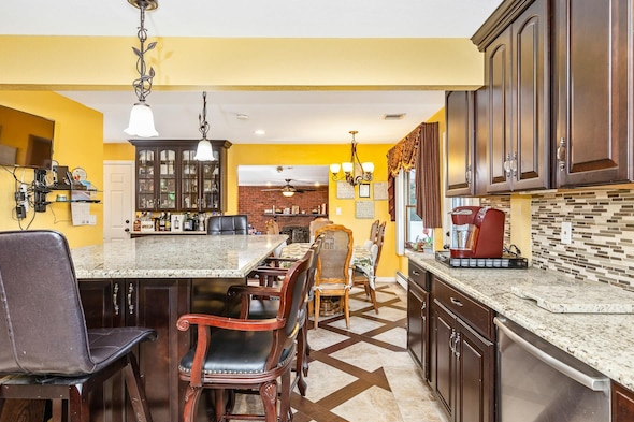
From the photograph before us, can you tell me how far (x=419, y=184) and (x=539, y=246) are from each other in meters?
2.10

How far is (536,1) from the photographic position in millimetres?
1639

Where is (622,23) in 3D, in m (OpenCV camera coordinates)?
(0.95, -0.58, 1.12)

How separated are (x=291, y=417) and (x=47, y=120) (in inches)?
128

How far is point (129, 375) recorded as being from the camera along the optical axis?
4.65 feet

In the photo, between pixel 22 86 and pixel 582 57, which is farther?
pixel 22 86

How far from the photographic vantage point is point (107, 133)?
5483mm

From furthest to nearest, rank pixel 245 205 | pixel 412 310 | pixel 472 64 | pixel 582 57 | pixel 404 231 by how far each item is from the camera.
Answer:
pixel 245 205 → pixel 404 231 → pixel 412 310 → pixel 472 64 → pixel 582 57

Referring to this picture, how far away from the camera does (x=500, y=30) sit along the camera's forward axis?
1.99 m

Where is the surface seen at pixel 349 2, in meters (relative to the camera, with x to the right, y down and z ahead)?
(0.17, -1.10, 1.93)

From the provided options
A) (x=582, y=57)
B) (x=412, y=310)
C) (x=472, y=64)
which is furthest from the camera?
(x=412, y=310)

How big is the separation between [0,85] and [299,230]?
346 inches

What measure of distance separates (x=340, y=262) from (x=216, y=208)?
292 cm

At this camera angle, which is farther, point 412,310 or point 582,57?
point 412,310

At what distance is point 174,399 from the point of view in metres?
1.60

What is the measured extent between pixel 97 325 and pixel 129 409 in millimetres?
402

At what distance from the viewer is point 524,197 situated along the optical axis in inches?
88.5

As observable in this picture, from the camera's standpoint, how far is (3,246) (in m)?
1.07

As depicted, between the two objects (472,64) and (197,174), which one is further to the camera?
(197,174)

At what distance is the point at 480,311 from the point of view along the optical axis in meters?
1.50

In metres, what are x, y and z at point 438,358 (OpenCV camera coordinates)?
(0.70, 0.84, 2.08)

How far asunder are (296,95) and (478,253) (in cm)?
227

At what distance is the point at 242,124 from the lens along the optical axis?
4.79 m
